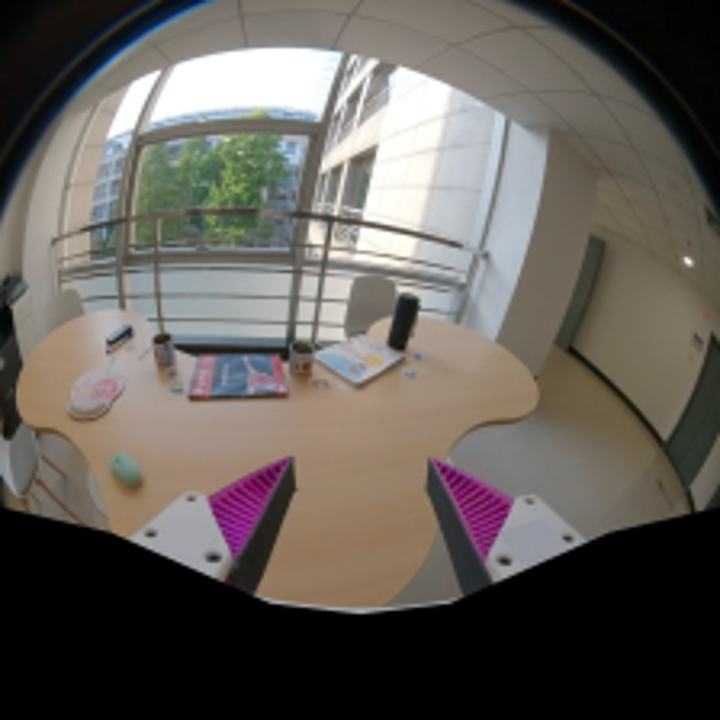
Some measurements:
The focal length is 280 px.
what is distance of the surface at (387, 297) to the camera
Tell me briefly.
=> Looks like 1845 mm.
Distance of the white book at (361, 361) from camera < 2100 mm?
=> Yes
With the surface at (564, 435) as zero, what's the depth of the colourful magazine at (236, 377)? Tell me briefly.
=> About -1315 mm.
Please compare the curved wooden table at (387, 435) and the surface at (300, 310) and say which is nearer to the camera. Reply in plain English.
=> The curved wooden table at (387, 435), by the look of it.
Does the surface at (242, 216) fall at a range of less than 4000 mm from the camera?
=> Yes
